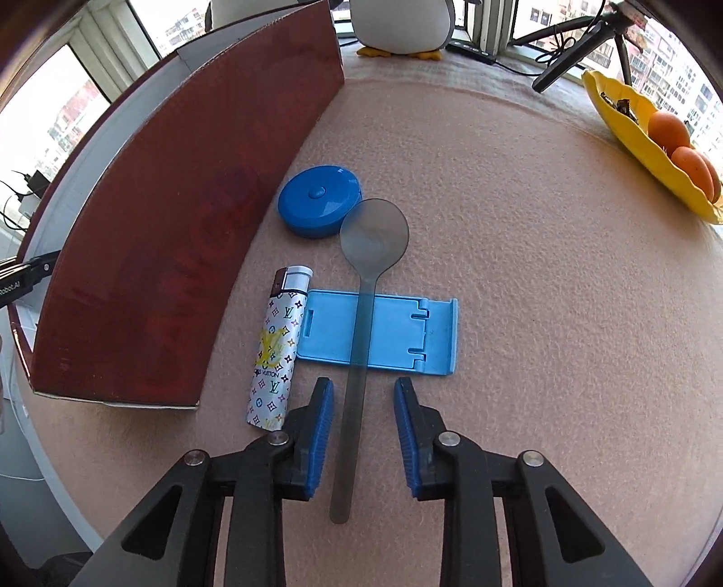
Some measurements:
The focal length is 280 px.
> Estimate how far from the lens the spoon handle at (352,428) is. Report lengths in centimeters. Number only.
12.2
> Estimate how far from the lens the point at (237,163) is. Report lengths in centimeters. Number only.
12.4
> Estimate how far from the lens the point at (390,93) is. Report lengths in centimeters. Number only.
19.8
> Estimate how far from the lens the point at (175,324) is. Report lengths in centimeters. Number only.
11.0
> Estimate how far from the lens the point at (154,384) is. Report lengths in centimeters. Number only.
10.0
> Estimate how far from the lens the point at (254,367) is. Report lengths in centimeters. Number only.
13.8
